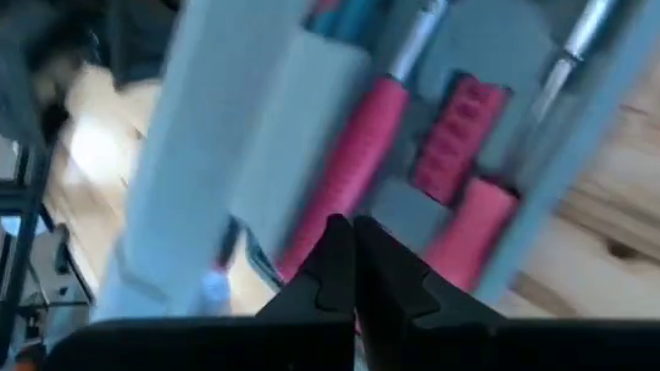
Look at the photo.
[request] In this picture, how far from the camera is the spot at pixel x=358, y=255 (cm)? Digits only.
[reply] 8.7
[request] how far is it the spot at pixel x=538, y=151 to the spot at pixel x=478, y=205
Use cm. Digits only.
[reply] 3.1
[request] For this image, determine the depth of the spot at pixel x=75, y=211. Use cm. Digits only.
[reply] 45.2
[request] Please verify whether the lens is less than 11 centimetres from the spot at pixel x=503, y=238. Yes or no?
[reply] no
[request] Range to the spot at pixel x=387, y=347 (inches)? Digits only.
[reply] 3.0
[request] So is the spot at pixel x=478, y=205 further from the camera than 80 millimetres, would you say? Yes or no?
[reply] yes
